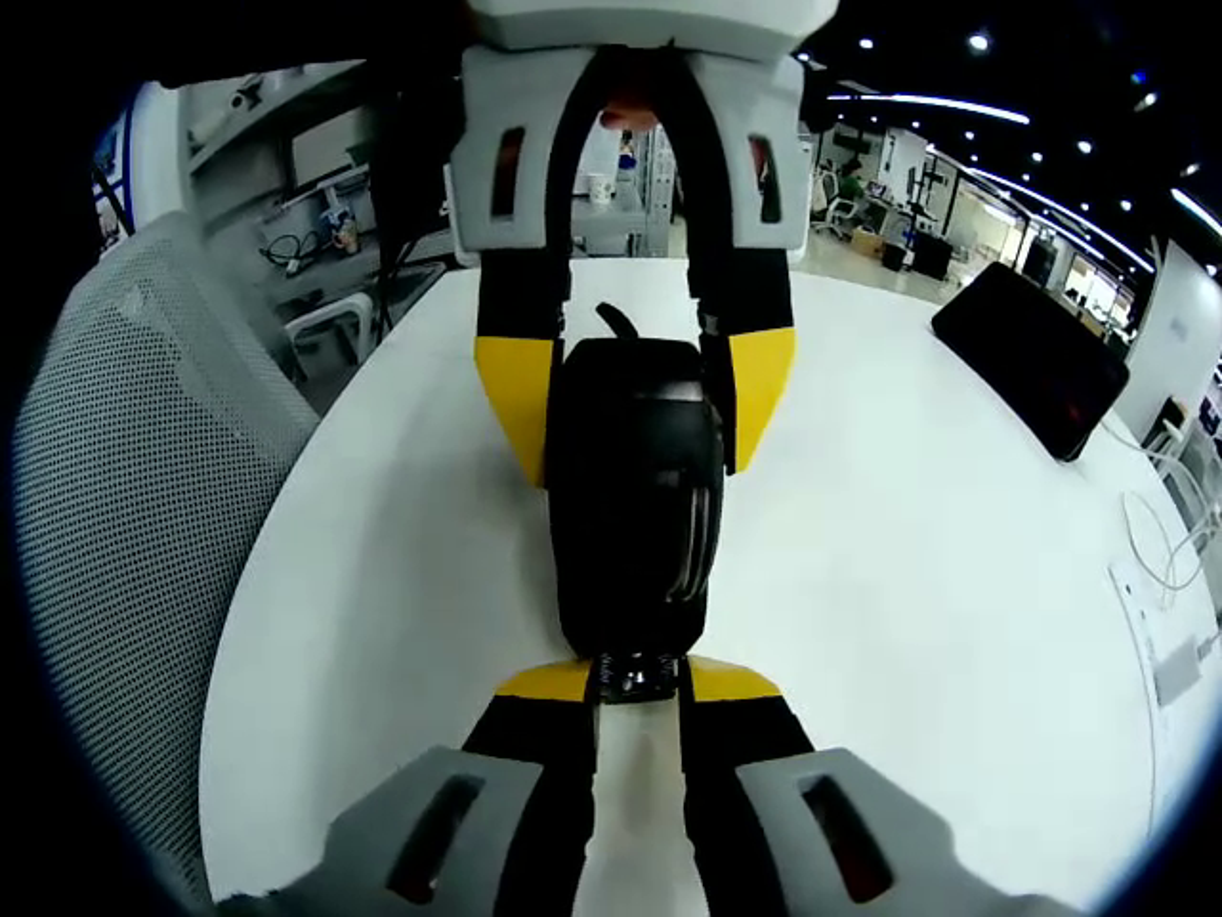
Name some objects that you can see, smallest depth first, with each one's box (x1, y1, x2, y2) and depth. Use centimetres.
1. white chair: [284, 292, 374, 363]; 84.9 cm
2. cardboard box: [850, 227, 884, 258]; 324.8 cm
3. white chair: [811, 170, 859, 239]; 356.4 cm

